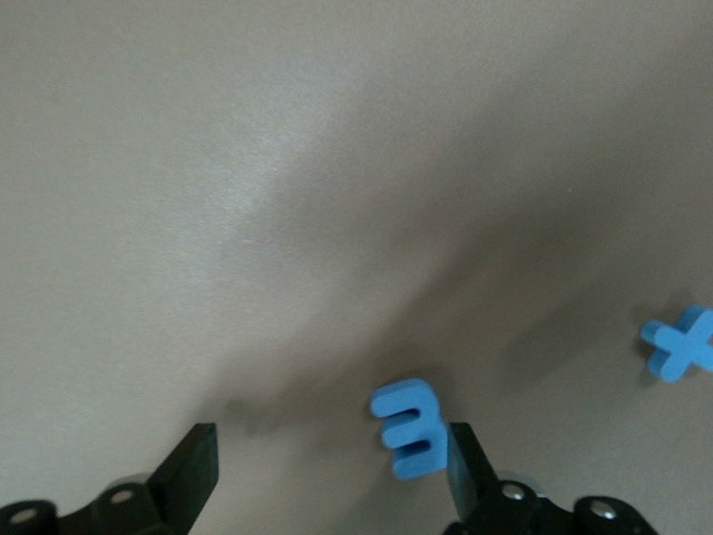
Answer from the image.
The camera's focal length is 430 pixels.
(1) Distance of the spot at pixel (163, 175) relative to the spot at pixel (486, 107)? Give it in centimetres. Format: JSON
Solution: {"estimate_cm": 11.7}
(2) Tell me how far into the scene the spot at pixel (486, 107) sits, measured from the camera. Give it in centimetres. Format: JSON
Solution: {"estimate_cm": 15.0}
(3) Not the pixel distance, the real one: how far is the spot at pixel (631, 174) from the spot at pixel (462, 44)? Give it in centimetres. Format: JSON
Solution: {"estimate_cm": 7.6}
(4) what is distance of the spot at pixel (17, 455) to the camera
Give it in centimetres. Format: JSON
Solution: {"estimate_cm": 17.2}
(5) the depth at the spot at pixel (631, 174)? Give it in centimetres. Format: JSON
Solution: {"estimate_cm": 15.4}
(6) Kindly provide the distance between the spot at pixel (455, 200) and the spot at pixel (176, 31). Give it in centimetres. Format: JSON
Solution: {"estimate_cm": 11.2}
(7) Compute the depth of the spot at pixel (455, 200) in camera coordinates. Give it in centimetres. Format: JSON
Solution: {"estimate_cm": 15.5}
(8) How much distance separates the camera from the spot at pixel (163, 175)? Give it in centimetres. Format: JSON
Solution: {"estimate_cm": 15.4}
